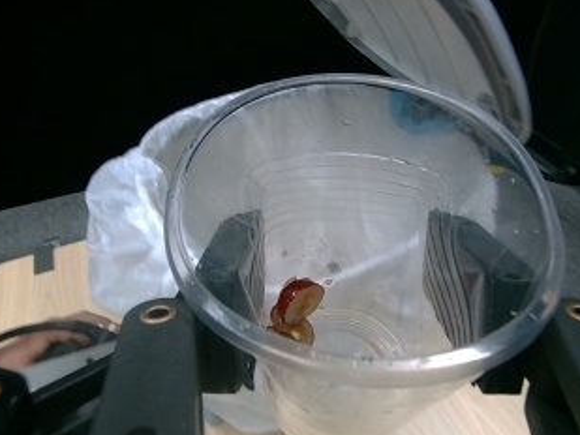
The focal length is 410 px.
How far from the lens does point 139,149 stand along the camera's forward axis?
0.861ft

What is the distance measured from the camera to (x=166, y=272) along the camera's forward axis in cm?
20.3

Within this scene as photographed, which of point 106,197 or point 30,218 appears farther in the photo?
point 30,218

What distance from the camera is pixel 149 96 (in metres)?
1.034

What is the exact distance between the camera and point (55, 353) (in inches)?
11.16

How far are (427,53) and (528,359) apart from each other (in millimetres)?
212

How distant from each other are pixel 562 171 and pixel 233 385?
5.861 feet

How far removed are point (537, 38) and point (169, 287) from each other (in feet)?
5.186

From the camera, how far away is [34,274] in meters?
0.494

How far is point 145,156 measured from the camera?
0.259 meters

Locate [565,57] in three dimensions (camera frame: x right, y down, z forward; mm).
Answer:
(914, -532, 1297)

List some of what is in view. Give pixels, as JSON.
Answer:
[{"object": "clear plastic cup", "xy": [363, 244]}]

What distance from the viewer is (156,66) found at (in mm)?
989

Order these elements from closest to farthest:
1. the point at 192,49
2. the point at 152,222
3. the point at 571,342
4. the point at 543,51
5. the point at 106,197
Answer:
the point at 571,342 → the point at 152,222 → the point at 106,197 → the point at 192,49 → the point at 543,51

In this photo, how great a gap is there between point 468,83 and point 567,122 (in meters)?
1.518

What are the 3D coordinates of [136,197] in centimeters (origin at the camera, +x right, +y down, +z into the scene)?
(-8.7, -1.1, 23.5)

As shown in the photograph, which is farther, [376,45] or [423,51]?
[376,45]

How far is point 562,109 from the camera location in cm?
140.4
